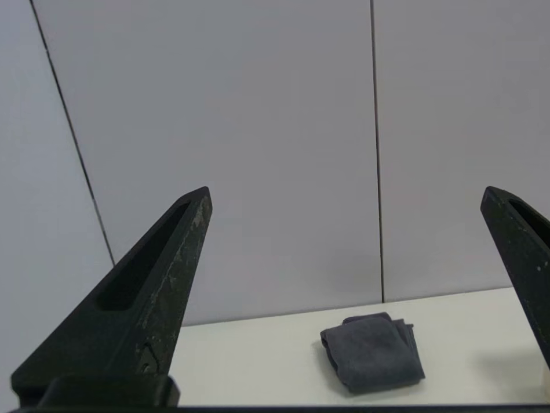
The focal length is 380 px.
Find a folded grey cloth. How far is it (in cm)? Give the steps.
Position in the image: (372, 350)
Endpoints: (330, 363), (416, 343)
Span in pixels = sqrt((416 - 330)^2 + (363 - 343)^2) = 88 px
True span: about 11.7 cm
Depth = focal length * true span / span in pixels = 380 * 11.7 / 88 = 50.5 cm
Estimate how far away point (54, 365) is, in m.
0.062
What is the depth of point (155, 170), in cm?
51.7
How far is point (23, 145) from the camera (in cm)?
40.9
